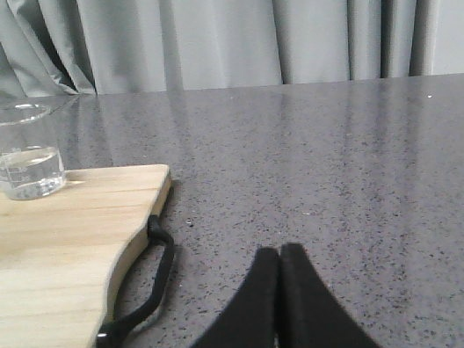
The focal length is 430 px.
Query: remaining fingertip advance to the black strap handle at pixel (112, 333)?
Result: Approximately 6.1 centimetres
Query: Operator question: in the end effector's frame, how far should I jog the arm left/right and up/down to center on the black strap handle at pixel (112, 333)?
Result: Left: 7.9 centimetres and down: 7.4 centimetres
